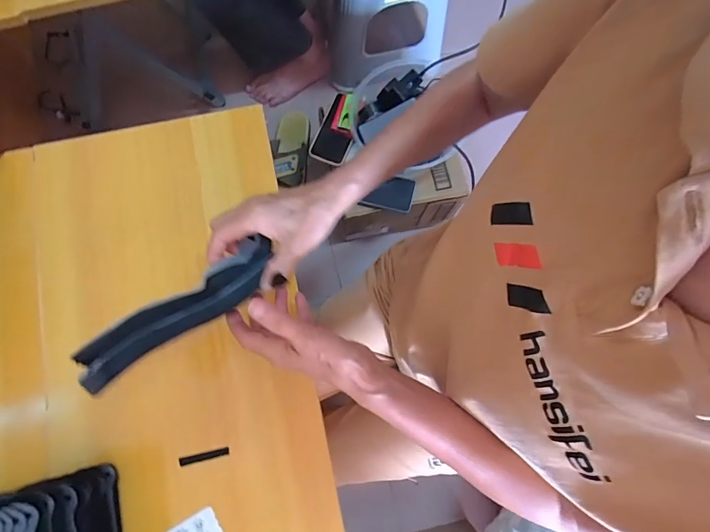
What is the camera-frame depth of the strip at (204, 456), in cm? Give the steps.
Opposite edges: (178, 463), (229, 450)
Real size parallel to the image plane ≈ 5.7 cm
Size in the image = √((229 − 178)² + (463 − 450)²) = 53 px
Focal length ≈ 380 px
Depth = focal length × real size / size in the image = 380 × 5.7 / 53 = 40.9 cm
